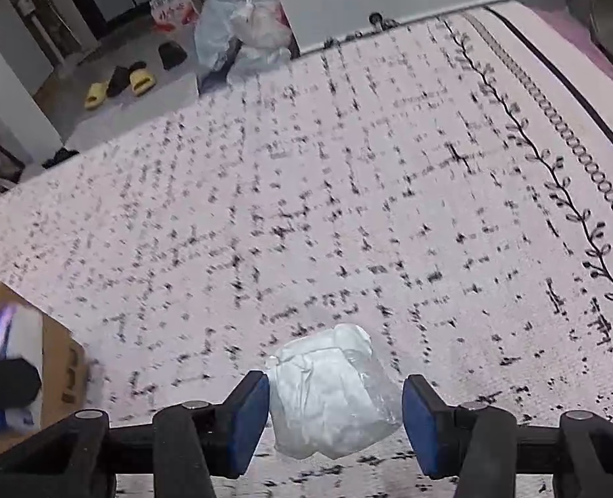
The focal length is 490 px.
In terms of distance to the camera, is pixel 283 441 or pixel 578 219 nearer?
pixel 283 441

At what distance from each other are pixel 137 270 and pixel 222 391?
172mm

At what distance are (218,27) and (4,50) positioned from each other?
1.66 m

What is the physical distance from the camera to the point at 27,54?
8.211 ft

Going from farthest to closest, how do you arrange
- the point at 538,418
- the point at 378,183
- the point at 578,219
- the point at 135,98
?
the point at 135,98 > the point at 378,183 > the point at 578,219 > the point at 538,418

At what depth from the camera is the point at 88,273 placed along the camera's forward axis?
0.46 meters

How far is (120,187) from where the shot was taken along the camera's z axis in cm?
54.2

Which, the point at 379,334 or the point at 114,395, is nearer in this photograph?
the point at 379,334

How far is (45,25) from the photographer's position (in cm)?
264.5

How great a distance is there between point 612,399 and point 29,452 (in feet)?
0.83

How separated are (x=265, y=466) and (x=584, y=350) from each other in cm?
19.4

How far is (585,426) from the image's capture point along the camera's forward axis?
0.08 metres

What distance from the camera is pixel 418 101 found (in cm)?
43.4

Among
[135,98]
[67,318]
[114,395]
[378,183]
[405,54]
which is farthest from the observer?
[135,98]

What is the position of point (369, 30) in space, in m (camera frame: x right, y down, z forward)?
(0.192, -0.690, 1.430)

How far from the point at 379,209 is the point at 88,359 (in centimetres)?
26.8

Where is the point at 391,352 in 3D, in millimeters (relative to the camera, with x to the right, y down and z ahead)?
(50, 61, 285)

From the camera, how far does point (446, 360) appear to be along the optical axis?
26.7 cm

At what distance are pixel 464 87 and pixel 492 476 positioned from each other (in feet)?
1.39

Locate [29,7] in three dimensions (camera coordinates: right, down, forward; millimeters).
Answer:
(-1778, -1539, 2482)

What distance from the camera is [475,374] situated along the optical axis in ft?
0.84

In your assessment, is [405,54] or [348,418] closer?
[348,418]

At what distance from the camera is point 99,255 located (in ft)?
1.54
